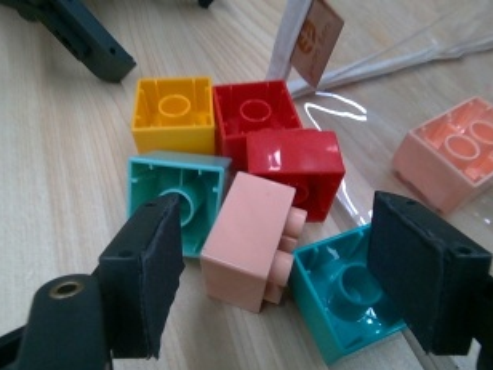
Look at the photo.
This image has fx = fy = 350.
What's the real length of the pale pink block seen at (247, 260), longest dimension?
1.6 inches

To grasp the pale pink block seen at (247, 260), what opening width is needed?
0.9 inches

